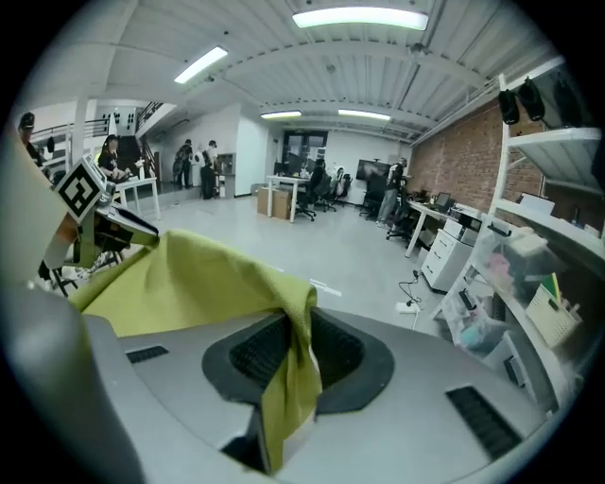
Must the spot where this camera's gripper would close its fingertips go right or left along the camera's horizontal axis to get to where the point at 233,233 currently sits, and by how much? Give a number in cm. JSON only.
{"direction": "left", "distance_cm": 95.7}

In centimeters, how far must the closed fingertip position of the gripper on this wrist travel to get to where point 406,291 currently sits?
156.3

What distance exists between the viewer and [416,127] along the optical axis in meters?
2.568

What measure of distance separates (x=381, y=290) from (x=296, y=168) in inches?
115.02

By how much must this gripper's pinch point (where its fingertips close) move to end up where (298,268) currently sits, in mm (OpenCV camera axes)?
(-29, 243, 1276)

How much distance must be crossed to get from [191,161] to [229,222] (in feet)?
11.846

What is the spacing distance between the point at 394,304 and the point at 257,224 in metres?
2.139

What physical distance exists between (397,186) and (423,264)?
184.4 cm

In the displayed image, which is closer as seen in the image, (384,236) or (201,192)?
(384,236)

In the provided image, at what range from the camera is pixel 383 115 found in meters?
2.300

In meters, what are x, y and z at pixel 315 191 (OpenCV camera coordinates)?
(0.242, -0.857, 2.509)

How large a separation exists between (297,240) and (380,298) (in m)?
1.219

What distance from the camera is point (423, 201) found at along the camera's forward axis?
2.426 m

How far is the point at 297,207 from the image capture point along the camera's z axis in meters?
2.924

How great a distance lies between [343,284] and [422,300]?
80.6 centimetres

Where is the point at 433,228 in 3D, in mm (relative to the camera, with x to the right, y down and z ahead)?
(2391, -190, 2058)

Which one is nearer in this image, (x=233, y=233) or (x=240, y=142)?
(x=233, y=233)

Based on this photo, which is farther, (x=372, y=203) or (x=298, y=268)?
(x=372, y=203)

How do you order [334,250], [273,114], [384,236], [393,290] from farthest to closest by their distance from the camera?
[273,114] > [384,236] > [334,250] > [393,290]

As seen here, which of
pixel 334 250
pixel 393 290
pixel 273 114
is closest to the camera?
pixel 393 290

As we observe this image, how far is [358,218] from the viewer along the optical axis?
3427 mm

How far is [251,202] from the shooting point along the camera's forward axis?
3.582 m

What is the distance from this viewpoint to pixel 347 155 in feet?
14.420

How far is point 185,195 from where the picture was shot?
3.252 m

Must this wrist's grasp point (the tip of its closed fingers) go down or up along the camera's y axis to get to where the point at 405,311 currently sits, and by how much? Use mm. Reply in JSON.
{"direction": "down", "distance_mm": 533}

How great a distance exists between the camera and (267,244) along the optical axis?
174.6 cm

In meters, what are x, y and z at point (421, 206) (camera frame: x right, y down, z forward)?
(1.776, -0.480, 1.744)
